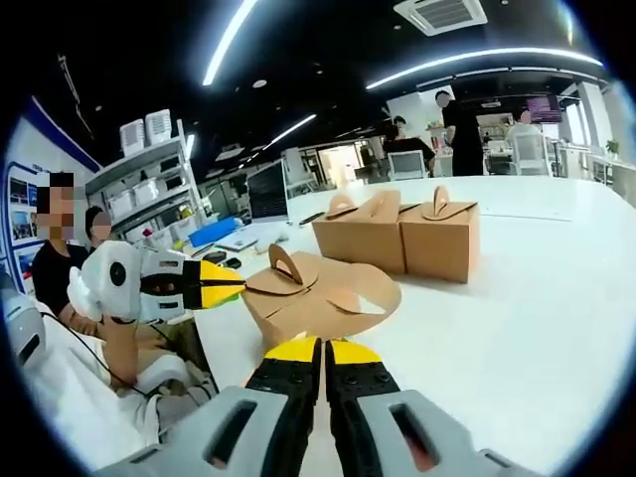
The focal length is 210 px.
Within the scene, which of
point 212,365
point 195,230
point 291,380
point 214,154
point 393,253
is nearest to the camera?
point 291,380

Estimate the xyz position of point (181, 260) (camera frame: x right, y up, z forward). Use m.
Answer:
(-0.151, -0.022, 0.186)

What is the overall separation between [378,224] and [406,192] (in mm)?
598

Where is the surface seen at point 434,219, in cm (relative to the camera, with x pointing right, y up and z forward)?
(13.8, 2.6, 23.1)

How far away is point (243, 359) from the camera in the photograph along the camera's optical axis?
0.698ft

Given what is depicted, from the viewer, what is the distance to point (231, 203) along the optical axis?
546.0cm

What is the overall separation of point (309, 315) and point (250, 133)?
5.452 meters

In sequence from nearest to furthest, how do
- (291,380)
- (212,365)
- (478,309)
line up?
(291,380) → (478,309) → (212,365)

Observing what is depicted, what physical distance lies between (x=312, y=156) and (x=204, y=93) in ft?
11.142

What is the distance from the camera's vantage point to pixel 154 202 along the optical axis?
1.577m

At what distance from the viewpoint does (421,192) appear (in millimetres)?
725

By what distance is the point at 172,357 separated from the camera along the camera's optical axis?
1.055 ft

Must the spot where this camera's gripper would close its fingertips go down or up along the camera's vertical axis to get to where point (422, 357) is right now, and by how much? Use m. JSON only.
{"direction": "down", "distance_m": 0.053}

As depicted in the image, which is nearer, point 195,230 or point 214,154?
point 195,230

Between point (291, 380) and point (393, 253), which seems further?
point (393, 253)

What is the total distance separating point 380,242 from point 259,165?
579.0 centimetres

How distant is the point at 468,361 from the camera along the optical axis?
12.8 cm

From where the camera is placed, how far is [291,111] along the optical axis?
4.084 m

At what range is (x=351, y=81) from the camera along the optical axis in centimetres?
333.4

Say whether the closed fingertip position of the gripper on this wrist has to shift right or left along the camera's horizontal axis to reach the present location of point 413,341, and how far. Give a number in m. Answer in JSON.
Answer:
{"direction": "right", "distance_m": 0.080}

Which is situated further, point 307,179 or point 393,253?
point 307,179

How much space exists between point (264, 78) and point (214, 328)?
3.616 meters

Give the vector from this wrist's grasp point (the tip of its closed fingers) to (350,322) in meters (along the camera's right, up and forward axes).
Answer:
(0.008, -0.004, 0.014)

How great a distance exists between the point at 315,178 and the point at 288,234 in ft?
16.499

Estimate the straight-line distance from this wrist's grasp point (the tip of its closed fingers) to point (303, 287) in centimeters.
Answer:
6.1

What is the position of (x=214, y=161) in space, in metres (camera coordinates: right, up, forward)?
(-2.975, 2.164, 4.881)

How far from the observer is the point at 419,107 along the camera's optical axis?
3725 millimetres
